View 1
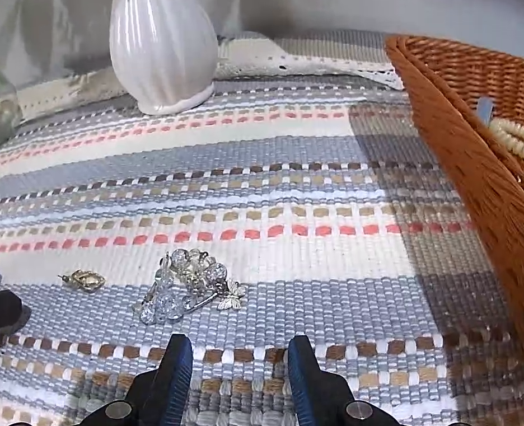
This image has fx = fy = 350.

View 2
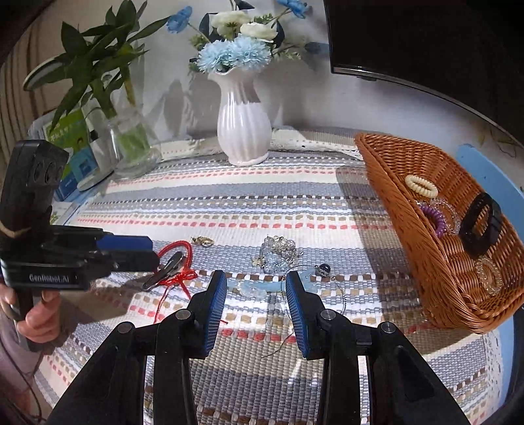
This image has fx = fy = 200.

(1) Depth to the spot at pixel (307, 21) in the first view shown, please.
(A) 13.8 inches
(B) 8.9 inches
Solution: (A) 13.8 inches
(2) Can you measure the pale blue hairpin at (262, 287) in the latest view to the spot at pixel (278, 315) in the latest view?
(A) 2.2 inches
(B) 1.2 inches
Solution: (B) 1.2 inches
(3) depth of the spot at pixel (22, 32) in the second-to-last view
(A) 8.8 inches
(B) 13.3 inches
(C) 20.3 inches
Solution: (B) 13.3 inches
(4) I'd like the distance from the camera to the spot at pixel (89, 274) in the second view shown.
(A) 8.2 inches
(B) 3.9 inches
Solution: (B) 3.9 inches
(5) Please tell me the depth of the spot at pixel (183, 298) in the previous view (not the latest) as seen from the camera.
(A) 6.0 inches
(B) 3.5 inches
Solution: (A) 6.0 inches
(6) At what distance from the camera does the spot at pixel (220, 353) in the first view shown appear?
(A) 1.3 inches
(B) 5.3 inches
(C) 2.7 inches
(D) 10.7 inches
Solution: (B) 5.3 inches
